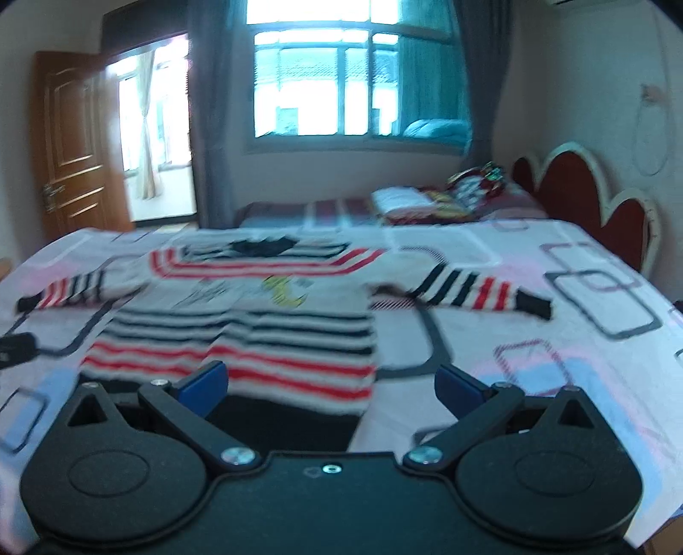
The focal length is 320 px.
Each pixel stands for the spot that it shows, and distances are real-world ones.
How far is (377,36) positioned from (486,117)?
39.40 inches

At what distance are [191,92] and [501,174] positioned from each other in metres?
2.122

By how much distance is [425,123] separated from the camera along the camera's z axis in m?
2.285

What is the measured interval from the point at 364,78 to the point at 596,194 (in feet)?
5.715

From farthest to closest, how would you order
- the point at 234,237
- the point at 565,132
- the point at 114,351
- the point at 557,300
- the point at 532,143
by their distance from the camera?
the point at 532,143 > the point at 565,132 > the point at 234,237 > the point at 557,300 > the point at 114,351

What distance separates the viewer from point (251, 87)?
181.7 centimetres

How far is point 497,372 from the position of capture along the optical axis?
1.247ft

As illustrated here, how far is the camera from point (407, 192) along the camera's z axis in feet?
6.101

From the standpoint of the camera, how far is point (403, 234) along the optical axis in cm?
81.8

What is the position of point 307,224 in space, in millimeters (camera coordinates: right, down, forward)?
(-162, -377, 1779)

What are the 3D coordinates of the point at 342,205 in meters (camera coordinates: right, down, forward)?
(0.049, -0.581, 2.123)

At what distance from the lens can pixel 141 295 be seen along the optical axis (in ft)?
1.721

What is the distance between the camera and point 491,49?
5.323 ft

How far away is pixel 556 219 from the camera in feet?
5.469

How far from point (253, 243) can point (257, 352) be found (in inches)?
15.68

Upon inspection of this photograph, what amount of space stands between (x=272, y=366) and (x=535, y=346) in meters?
0.390

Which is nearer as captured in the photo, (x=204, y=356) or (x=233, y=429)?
(x=233, y=429)

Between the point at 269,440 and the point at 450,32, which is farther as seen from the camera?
the point at 450,32

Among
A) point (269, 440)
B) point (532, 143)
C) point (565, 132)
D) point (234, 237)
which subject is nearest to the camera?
point (269, 440)

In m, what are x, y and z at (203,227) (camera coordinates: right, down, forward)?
(-0.947, -0.456, 2.121)

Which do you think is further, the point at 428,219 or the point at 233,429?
the point at 428,219

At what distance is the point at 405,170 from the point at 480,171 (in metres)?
0.565

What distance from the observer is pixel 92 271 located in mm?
620
